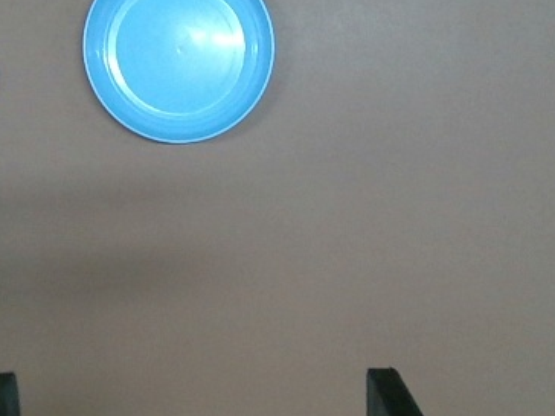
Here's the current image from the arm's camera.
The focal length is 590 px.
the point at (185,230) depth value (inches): 26
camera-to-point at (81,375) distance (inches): 27
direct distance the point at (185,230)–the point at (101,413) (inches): 9
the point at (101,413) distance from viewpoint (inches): 27
